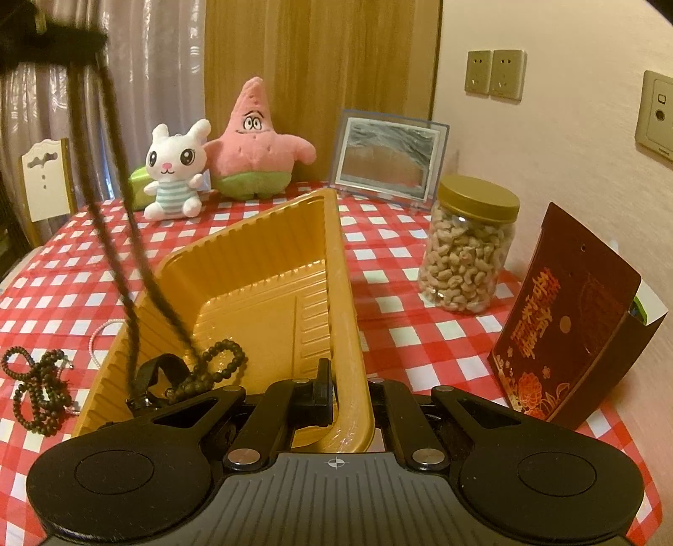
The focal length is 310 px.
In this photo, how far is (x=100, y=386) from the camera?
14.1 centimetres

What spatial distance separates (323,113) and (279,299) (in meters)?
0.502

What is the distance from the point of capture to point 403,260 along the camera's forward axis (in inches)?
16.58

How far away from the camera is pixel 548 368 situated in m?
0.184

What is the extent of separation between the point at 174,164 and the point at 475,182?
459mm

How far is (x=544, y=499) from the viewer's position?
3.7cm

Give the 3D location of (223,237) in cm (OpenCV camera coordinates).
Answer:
(-10.0, -4.7, 26.3)

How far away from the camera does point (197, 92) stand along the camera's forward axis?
112.7cm

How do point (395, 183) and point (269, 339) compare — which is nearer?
point (269, 339)

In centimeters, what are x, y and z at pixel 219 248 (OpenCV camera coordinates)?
(-10.5, -3.8, 26.8)

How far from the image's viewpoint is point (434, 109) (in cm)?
59.5

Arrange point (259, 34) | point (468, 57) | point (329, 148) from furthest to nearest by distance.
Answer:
point (329, 148) > point (259, 34) > point (468, 57)

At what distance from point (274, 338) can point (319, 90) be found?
0.555 metres

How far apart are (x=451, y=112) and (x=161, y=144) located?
0.555 metres

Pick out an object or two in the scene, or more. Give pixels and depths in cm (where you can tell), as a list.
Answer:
- cloth [27, 462]
- red-and-white checked tablecloth [400, 303]: 34.9 cm
- pink starfish plush [257, 143]: 50.3 cm
- white rabbit plush [175, 168]: 45.2 cm
- dark red box [564, 319]: 17.1 cm
- gold-lidded jar [469, 244]: 29.7 cm

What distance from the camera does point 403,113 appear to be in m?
0.600

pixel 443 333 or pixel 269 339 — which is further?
pixel 443 333

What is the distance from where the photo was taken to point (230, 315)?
258 mm
